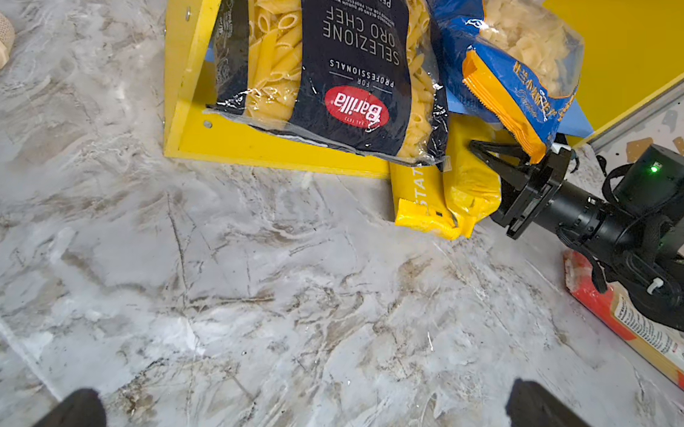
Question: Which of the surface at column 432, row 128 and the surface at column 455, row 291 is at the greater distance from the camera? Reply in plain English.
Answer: My answer is the surface at column 455, row 291.

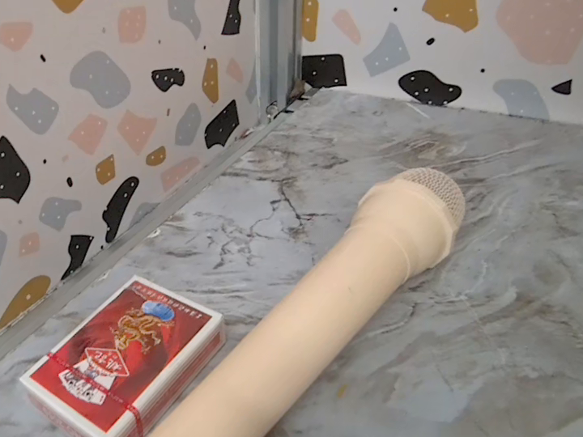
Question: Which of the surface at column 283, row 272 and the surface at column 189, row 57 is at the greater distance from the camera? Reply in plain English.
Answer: My answer is the surface at column 189, row 57.

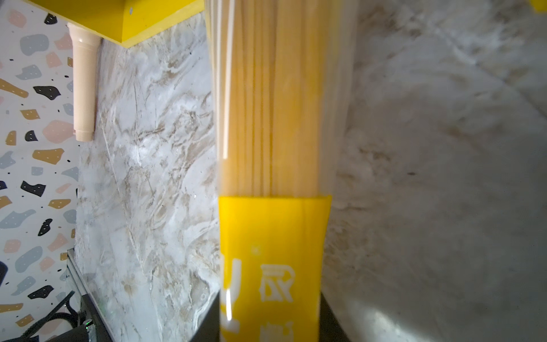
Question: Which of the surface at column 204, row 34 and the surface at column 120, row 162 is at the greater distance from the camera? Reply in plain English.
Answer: My answer is the surface at column 120, row 162.

